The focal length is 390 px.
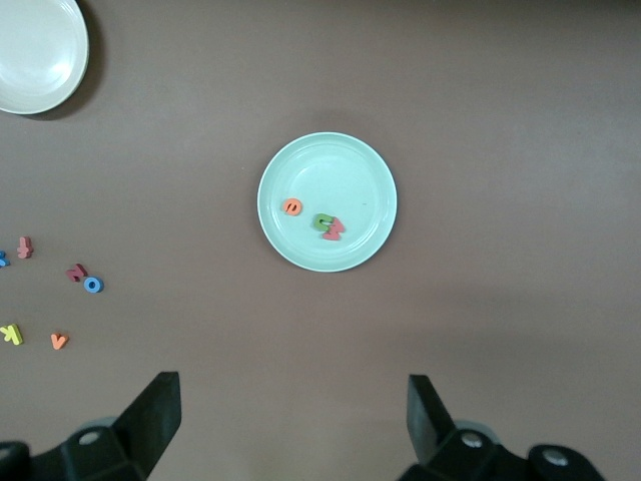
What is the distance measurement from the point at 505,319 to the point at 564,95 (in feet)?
1.104

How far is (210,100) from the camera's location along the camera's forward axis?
0.560 meters

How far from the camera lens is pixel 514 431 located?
0.623 meters

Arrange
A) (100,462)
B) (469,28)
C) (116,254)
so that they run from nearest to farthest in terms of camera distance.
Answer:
(100,462), (469,28), (116,254)

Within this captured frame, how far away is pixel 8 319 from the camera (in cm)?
62.1

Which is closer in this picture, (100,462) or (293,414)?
(100,462)

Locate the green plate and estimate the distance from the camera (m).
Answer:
(366, 180), 0.565 m

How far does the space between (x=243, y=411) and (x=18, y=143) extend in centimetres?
54.1

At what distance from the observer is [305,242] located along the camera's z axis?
1.902 ft

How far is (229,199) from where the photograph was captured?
1.907ft

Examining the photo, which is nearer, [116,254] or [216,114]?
[216,114]

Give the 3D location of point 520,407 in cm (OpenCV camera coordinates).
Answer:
(31.7, 26.5, 61.7)

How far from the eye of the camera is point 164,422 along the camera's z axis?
0.135 meters

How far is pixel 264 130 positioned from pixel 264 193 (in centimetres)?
9.3

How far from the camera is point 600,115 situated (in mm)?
548

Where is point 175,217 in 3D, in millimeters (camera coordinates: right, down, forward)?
(-224, -37, 588)

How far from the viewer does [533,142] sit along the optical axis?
556 millimetres

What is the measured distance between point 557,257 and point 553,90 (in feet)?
0.791
